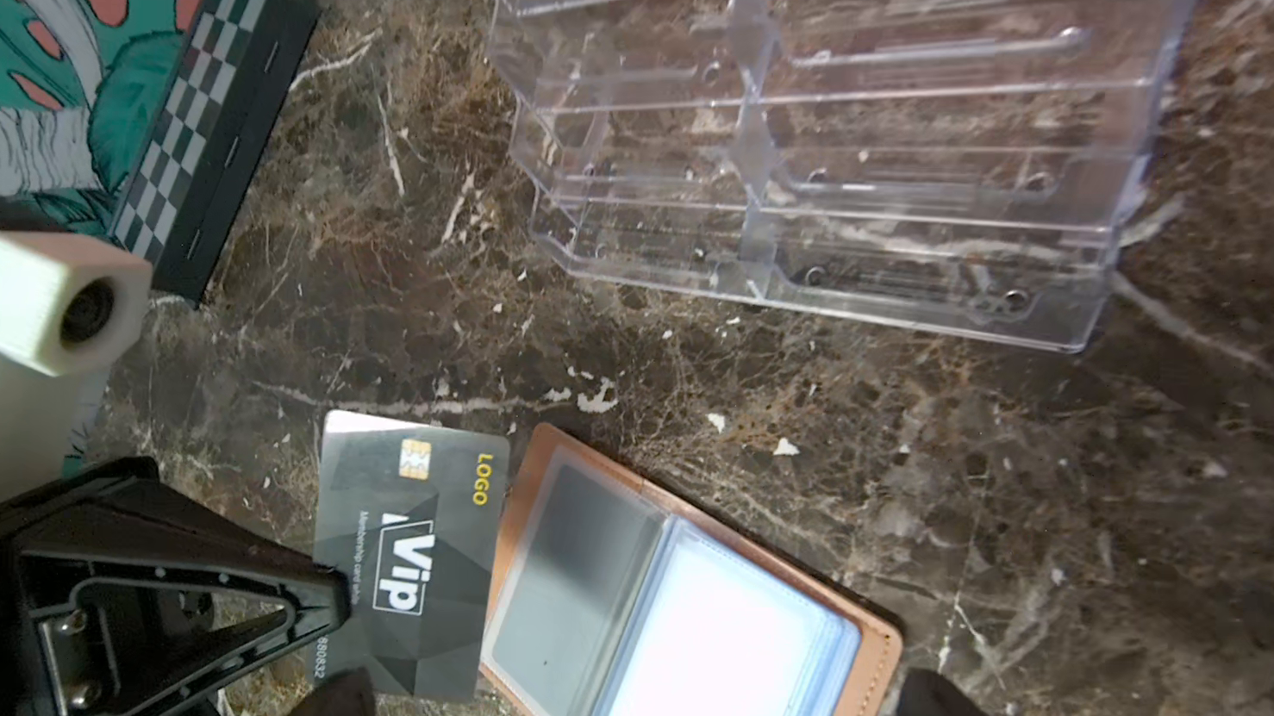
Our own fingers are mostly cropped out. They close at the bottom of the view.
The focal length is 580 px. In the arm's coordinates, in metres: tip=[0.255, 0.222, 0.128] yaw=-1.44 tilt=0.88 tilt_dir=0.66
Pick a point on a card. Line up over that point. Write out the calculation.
Card: at (409, 479)
Spot straight below the gripper: (809, 622)
Error right in the image: about -0.093 m
Error up in the image: about 0.038 m
Image right, in the arm's axes = (cos(yaw), sin(yaw)) = (cos(-1.44), sin(-1.44)) = (0.130, -0.991)
Image up, in the arm's axes = (-sin(yaw), cos(yaw)) = (0.991, 0.130)
Move = error right * image right + error up * image up = -0.093 * (0.130, -0.991) + 0.038 * (0.991, 0.130) = (0.026, 0.097) m
New position = tip + move = (0.255, 0.222) + (0.026, 0.097) = (0.281, 0.319) m
Length of the move = sqrt(0.026^2 + 0.097^2) = 0.100 m
Lined up already (within 0.02 m)? 0.100 >= 0.02, so no
